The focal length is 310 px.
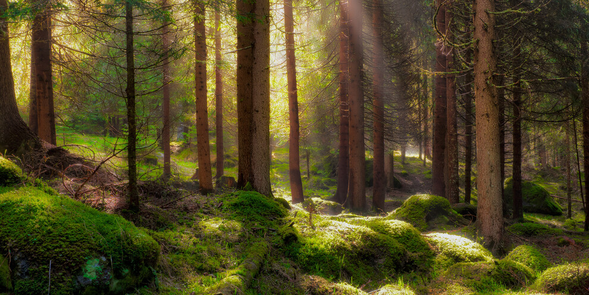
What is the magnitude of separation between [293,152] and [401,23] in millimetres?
8592

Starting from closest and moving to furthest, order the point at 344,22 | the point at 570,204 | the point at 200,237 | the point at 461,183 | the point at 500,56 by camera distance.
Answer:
the point at 200,237, the point at 500,56, the point at 344,22, the point at 570,204, the point at 461,183

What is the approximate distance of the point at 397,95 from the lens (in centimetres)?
1859

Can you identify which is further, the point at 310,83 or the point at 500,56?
the point at 310,83

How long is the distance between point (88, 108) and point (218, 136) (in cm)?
649

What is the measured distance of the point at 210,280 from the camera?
381 centimetres

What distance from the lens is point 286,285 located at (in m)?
4.38

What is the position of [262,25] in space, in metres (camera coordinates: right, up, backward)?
(-0.80, 3.02, -7.72)

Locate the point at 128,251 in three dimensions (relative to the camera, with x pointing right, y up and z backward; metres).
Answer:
(-1.75, -1.10, -3.29)

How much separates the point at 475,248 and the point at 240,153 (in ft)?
18.0

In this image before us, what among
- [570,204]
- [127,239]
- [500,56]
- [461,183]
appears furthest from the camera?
[461,183]

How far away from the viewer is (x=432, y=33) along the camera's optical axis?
16.3m

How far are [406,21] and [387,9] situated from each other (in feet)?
4.47

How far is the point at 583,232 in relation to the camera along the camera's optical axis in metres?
11.6

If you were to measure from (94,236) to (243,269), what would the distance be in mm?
1789

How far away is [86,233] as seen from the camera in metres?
3.15

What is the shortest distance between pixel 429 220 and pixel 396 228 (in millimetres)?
3593

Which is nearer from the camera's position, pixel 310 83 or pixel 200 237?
pixel 200 237

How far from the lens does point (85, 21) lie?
523cm

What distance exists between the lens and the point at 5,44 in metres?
6.44

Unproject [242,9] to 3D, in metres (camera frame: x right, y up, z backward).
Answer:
(-1.28, 3.40, -7.70)

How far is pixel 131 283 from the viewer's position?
3199 mm
